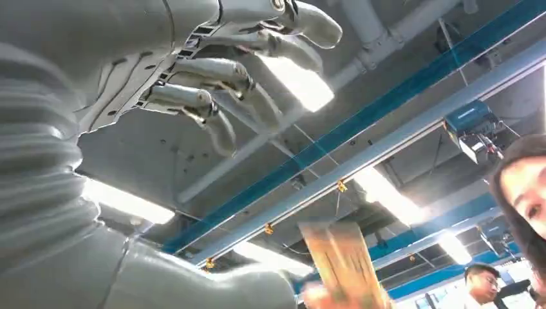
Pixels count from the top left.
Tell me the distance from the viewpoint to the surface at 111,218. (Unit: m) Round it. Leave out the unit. 2.8
